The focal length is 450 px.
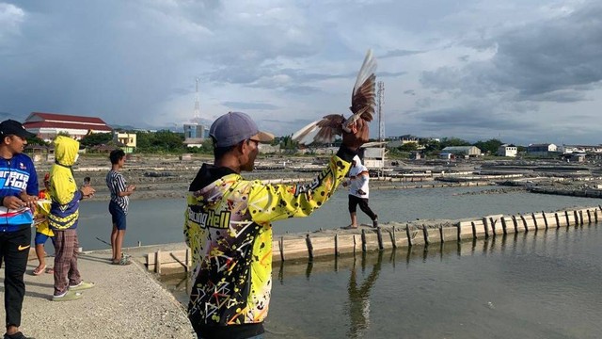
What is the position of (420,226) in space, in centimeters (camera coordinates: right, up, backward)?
(344, -163, -1301)

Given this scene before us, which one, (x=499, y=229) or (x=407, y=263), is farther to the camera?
(x=499, y=229)

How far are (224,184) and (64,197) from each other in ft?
13.7

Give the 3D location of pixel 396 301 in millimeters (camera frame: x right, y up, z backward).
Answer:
(1704, -2358, -8102)

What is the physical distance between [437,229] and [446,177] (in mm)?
34975

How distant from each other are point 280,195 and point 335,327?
5.37 m

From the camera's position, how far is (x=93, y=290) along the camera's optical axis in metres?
6.00

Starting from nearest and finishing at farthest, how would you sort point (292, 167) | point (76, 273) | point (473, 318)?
point (76, 273)
point (473, 318)
point (292, 167)

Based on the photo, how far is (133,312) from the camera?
534 centimetres

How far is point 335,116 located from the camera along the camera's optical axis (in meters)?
2.32

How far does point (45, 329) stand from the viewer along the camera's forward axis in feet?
15.4

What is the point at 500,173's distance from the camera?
178ft

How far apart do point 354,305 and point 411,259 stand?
392 cm

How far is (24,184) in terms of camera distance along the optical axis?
4332mm

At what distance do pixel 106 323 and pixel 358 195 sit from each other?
682 cm

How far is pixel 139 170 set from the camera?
1670 inches

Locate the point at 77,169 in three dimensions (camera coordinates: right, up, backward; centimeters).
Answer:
(-1988, 4, -4041)

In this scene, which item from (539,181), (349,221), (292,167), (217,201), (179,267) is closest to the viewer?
(217,201)

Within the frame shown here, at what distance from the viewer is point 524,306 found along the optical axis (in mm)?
7984

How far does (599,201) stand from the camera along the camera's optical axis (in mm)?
32125

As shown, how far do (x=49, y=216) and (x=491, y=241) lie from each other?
40.7 ft

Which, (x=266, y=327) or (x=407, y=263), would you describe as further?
(x=407, y=263)

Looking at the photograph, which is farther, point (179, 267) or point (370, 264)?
point (370, 264)
